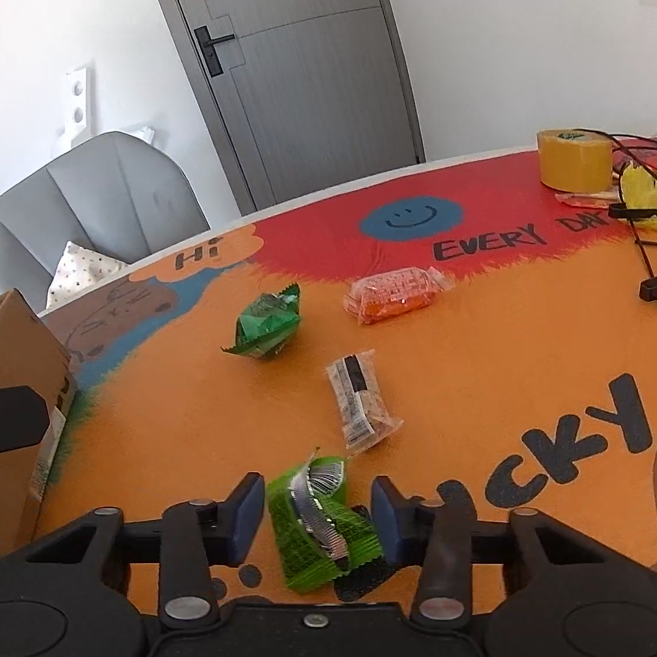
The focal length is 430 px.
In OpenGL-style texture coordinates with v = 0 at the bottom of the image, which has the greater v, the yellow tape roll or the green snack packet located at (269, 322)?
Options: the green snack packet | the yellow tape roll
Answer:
the yellow tape roll
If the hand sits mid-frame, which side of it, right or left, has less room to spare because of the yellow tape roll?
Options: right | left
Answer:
right
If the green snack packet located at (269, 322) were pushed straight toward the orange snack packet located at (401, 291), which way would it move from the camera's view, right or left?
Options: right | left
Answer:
right
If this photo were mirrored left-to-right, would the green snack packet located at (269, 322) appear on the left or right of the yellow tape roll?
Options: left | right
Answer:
right
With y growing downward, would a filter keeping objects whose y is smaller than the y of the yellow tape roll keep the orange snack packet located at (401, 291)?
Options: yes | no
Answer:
no
